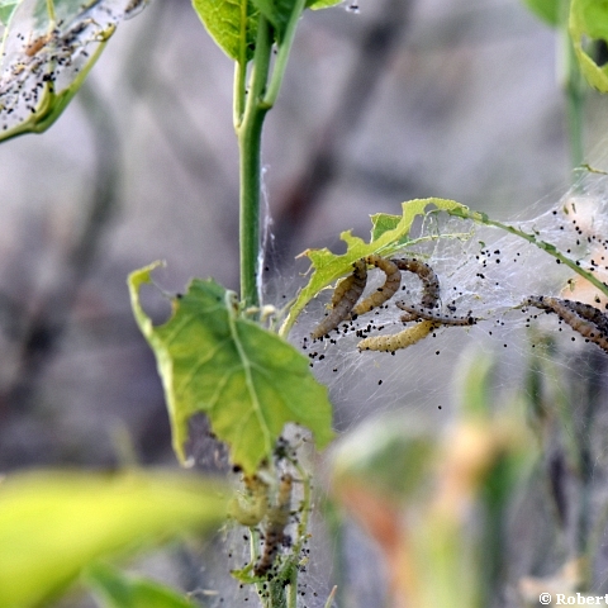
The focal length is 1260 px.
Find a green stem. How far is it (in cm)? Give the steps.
Position in the image: (252, 169)
Opposite edges: (247, 305), (260, 17)
Size in pixels = sqrt((260 - 247)^2 + (305 - 17)^2) = 288 px
Actual size: about 5.4 cm
Depth = focal length * actual size / size in pixels = 1260 * 5.4 / 288 = 23.6 cm
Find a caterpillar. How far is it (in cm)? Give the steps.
Position in the image: (275, 526)
Opposite edges: (261, 575), (289, 474)
Size in pixels = sqrt((289 - 261)^2 + (575 - 474)^2) = 105 px
Actual size: about 2.0 cm
Depth = focal length * actual size / size in pixels = 1260 * 2.0 / 105 = 24.0 cm
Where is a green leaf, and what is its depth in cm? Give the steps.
Position in the image: (229, 373)
Opposite edges: (128, 279), (321, 446)
Size in pixels = sqrt((321 - 128)^2 + (446 - 279)^2) = 255 px
Actual size: about 4.5 cm
Depth = focal length * actual size / size in pixels = 1260 * 4.5 / 255 = 22.2 cm
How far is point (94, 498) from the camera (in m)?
0.144
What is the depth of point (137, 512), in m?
0.143
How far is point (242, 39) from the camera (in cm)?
24.6
